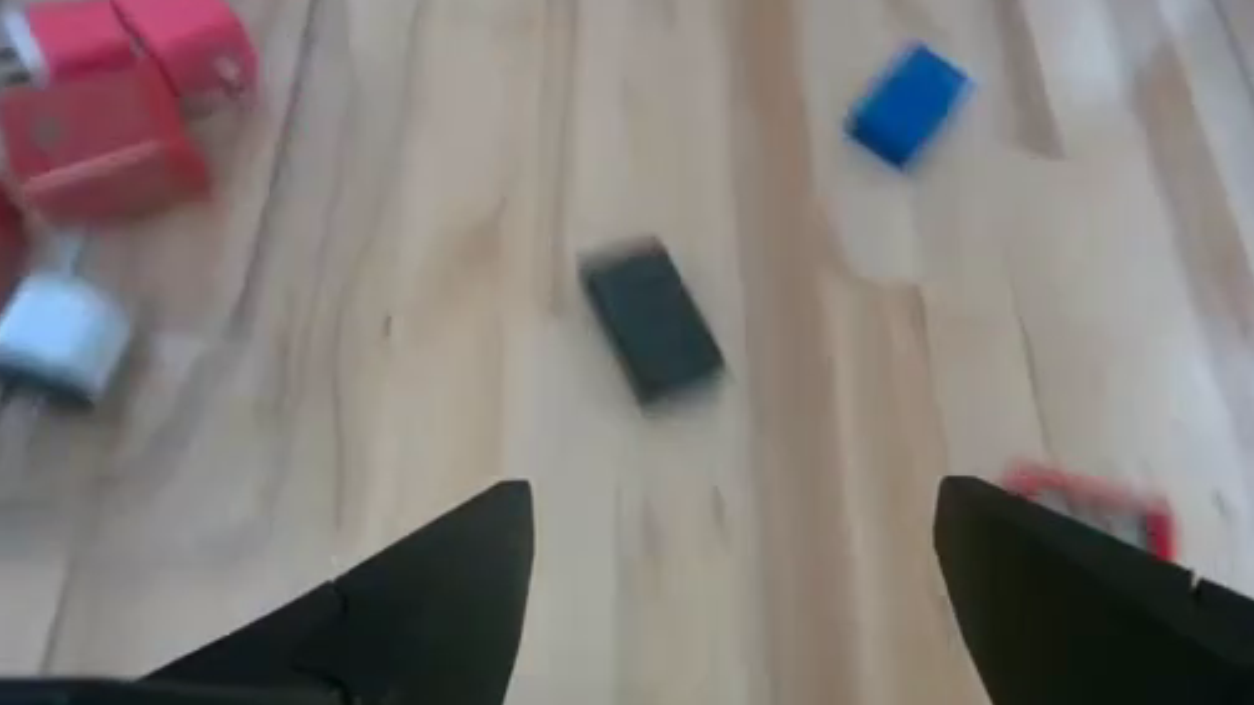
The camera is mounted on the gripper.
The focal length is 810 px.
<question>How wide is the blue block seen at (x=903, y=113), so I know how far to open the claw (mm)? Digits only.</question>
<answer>35</answer>
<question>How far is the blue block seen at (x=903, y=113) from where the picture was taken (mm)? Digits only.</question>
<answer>374</answer>
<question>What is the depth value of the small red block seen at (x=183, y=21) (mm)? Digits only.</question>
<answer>293</answer>
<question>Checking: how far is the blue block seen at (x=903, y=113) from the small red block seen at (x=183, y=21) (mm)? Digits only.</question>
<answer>298</answer>
